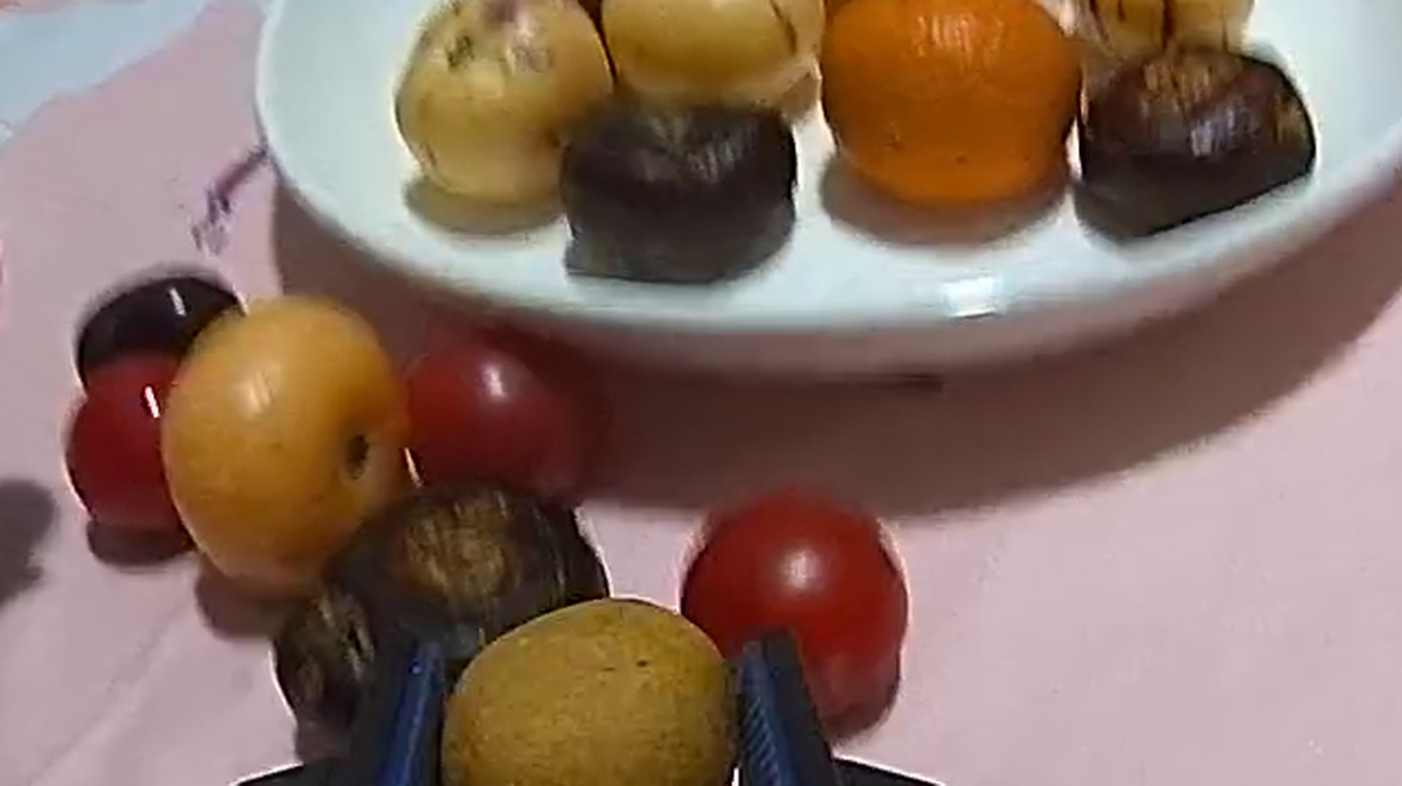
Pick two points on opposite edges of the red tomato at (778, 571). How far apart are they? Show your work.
True span ~ 3.0 cm
Edges: (710, 525), (900, 656)
Span in pixels = sqrt((900 - 710)**2 + (656 - 525)**2) = 231 px
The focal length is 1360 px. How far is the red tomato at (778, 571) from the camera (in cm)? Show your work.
Depth = focal length * true span / span in pixels = 1360 * 3.0 / 231 = 17.7 cm
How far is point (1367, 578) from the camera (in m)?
0.169
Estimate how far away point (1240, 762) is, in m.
0.154
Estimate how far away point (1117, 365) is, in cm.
21.1
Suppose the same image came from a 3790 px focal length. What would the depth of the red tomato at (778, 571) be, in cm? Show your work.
Depth = focal length * true span / span in pixels = 3790 * 3.0 / 231 = 49.2 cm
